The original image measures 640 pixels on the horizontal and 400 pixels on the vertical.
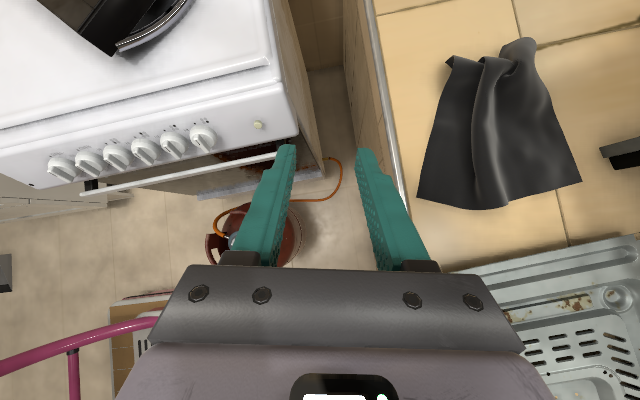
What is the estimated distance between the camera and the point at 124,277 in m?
1.274

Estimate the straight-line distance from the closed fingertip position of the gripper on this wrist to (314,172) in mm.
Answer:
788

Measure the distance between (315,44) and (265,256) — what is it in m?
1.224

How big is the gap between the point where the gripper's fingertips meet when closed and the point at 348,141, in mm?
1079

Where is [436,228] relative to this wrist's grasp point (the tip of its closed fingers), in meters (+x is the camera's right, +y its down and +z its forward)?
(0.130, 0.063, 0.104)

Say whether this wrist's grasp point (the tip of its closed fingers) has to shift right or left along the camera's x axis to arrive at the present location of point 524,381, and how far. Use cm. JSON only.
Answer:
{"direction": "right", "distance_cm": 3.5}

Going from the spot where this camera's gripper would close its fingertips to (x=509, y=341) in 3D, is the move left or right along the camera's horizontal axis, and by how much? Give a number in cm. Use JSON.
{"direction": "right", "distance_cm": 3.7}

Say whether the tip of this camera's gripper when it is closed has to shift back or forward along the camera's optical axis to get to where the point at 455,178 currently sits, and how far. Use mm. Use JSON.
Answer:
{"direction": "forward", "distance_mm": 105}

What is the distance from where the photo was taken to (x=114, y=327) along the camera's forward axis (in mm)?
909

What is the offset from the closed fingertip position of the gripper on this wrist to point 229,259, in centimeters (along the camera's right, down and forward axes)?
(-3.3, 4.9, -9.1)

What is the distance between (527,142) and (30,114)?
0.707m

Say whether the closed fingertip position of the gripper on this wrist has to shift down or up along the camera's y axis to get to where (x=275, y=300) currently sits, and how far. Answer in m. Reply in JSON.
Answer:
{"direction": "down", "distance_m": 0.054}

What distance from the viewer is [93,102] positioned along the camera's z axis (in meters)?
0.364

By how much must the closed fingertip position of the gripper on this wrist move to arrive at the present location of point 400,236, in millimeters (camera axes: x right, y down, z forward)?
(27, 44, -76)

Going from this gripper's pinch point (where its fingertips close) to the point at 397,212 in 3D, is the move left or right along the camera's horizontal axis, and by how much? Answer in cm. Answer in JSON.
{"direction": "right", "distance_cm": 3.0}

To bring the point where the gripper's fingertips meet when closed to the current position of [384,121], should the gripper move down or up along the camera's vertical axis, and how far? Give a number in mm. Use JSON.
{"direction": "up", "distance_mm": 67}

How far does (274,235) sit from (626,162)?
0.371 m

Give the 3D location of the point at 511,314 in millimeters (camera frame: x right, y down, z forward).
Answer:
(203, 122, 248)

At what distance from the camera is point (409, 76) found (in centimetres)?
28.6

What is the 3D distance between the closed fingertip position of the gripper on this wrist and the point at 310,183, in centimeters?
104.2
